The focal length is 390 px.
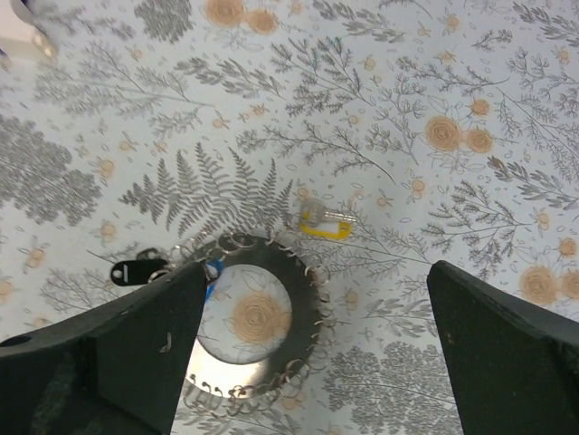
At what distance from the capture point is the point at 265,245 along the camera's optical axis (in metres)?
0.365

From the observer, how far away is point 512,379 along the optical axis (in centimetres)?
8.2

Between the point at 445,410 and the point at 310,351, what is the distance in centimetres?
13.5

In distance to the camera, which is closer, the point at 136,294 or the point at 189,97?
the point at 136,294

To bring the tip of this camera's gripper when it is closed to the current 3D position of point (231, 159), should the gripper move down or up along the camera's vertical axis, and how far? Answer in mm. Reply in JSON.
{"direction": "up", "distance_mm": 76}

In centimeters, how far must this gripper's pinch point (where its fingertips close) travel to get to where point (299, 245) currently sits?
21.8

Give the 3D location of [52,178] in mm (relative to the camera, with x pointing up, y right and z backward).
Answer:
(35, -213, -367)

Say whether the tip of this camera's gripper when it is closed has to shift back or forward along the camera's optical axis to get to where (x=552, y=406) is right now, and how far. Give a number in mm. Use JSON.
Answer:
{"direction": "back", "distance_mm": 81}

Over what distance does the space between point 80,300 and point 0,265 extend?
74 millimetres

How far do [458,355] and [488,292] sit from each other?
0.082ft

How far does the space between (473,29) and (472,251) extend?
0.837 ft

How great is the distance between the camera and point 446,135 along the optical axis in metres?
0.400

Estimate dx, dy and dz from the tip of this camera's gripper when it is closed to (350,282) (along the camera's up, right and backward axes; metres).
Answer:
(-0.040, 0.047, -0.213)

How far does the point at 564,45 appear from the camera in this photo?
43.4 centimetres

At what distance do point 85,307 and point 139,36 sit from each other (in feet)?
0.868

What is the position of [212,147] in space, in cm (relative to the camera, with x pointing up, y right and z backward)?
(6.7, -7.3, -38.2)

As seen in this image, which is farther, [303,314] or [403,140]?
[403,140]

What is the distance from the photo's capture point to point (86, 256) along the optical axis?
1.161 feet

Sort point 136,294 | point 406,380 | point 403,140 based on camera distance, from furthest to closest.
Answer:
point 403,140 → point 406,380 → point 136,294

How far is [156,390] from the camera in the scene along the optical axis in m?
0.108

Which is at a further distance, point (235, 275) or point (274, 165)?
point (274, 165)

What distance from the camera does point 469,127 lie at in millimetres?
404

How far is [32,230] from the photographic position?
0.356 metres

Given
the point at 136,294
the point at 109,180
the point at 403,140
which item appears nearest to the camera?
the point at 136,294

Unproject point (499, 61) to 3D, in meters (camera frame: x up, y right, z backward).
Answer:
(0.176, 0.237, -0.423)

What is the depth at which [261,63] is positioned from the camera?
404mm

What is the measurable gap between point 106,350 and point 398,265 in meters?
0.319
